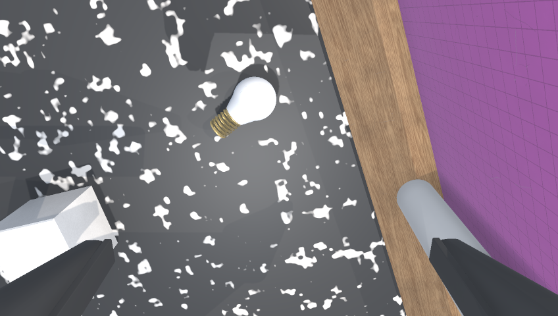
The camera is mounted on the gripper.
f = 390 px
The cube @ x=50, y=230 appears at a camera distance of 7.5 inches.
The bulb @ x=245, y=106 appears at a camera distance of 7.3 inches.
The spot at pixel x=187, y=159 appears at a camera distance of 8.6 inches.
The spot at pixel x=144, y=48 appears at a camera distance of 7.8 inches.
